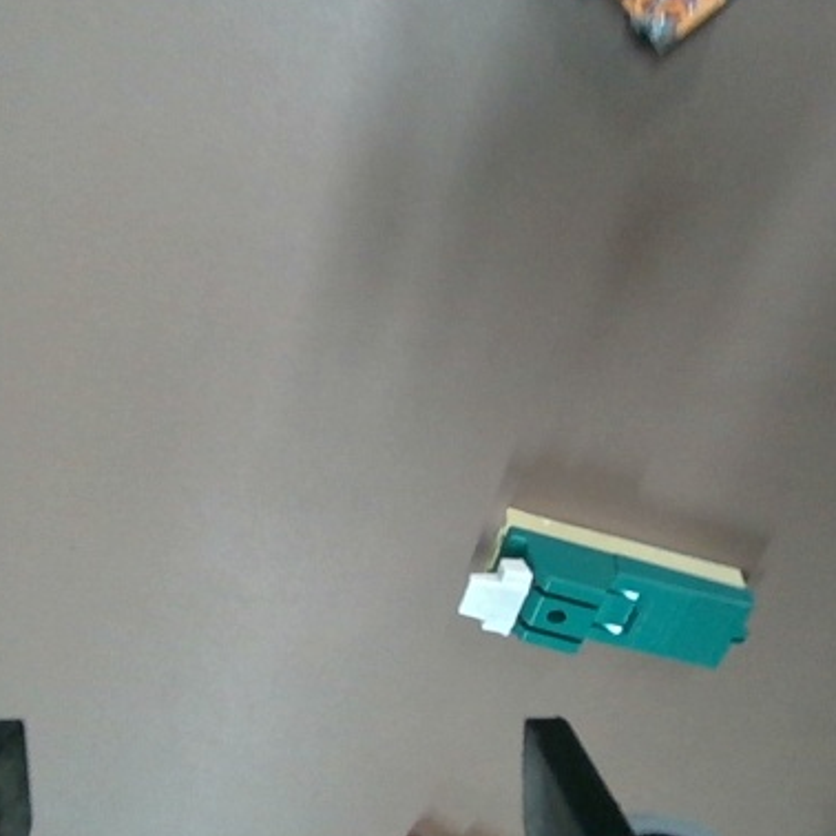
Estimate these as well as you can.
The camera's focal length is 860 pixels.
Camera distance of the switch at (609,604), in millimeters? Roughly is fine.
around 401 millimetres

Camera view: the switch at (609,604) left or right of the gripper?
right

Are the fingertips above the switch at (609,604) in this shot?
no

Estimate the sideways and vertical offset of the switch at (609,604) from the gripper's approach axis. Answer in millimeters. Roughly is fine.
right: 145 millimetres and down: 47 millimetres

